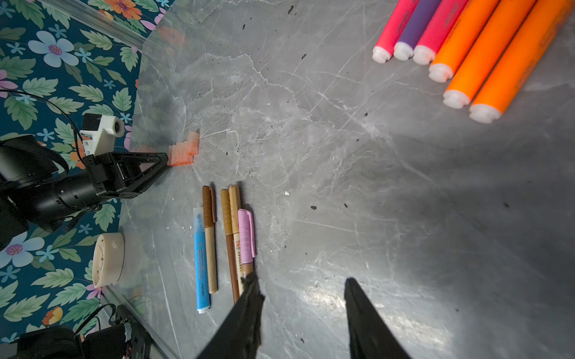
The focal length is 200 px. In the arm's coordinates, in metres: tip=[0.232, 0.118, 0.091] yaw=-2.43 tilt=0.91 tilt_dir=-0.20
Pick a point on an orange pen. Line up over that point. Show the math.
Orange pen: pixel (510, 14)
Going straight down, the gripper lands at: (363, 263)
Error right in the image: about 0.100 m
Error up in the image: about 0.137 m
Image right, in the arm's axes = (cos(yaw), sin(yaw)) = (cos(-2.43), sin(-2.43)) = (-0.757, -0.653)
Image up, in the arm's axes = (-sin(yaw), cos(yaw)) = (0.653, -0.757)
Move = error right * image right + error up * image up = 0.100 * (-0.757, -0.653) + 0.137 * (0.653, -0.757) = (0.014, -0.169) m
Target = tip + move = (0.232, 0.118) + (0.014, -0.169) = (0.246, -0.051) m
Length of the move = sqrt(0.014^2 + (-0.169)^2) = 0.170 m
Lined up already (within 0.02 m)? 0.170 >= 0.02, so no
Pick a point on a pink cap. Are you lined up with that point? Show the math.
Pink cap: pixel (244, 214)
Going straight down, the gripper lands at: (363, 263)
Error right in the image: about -0.135 m
Error up in the image: about 0.036 m
Image right, in the arm's axes = (cos(yaw), sin(yaw)) = (cos(-2.43), sin(-2.43)) = (-0.757, -0.653)
Image up, in the arm's axes = (-sin(yaw), cos(yaw)) = (0.653, -0.757)
Move = error right * image right + error up * image up = -0.135 * (-0.757, -0.653) + 0.036 * (0.653, -0.757) = (0.126, 0.061) m
Target = tip + move = (0.232, 0.118) + (0.126, 0.061) = (0.358, 0.179) m
Length of the move = sqrt(0.126^2 + 0.061^2) = 0.140 m
Lined up (within 0.02 m)? 0.140 >= 0.02, so no
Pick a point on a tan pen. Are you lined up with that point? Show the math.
Tan pen: pixel (206, 191)
Going straight down, the gripper lands at: (363, 263)
Error right in the image: about -0.222 m
Error up in the image: about 0.069 m
Image right, in the arm's axes = (cos(yaw), sin(yaw)) = (cos(-2.43), sin(-2.43)) = (-0.757, -0.653)
Image up, in the arm's axes = (-sin(yaw), cos(yaw)) = (0.653, -0.757)
Move = error right * image right + error up * image up = -0.222 * (-0.757, -0.653) + 0.069 * (0.653, -0.757) = (0.213, 0.093) m
Target = tip + move = (0.232, 0.118) + (0.213, 0.093) = (0.445, 0.211) m
Length of the move = sqrt(0.213^2 + 0.093^2) = 0.232 m
Lined up (within 0.02 m)? 0.232 >= 0.02, so no
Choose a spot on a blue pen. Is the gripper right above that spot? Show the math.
Blue pen: pixel (202, 294)
Going straight down, the gripper lands at: (363, 263)
Error right in the image: about -0.217 m
Error up in the image: about -0.061 m
Image right, in the arm's axes = (cos(yaw), sin(yaw)) = (cos(-2.43), sin(-2.43)) = (-0.757, -0.653)
Image up, in the arm's axes = (-sin(yaw), cos(yaw)) = (0.653, -0.757)
Move = error right * image right + error up * image up = -0.217 * (-0.757, -0.653) + (-0.061) * (0.653, -0.757) = (0.124, 0.188) m
Target = tip + move = (0.232, 0.118) + (0.124, 0.188) = (0.356, 0.306) m
Length of the move = sqrt(0.124^2 + 0.188^2) = 0.225 m
Lined up (within 0.02 m)? 0.225 >= 0.02, so no
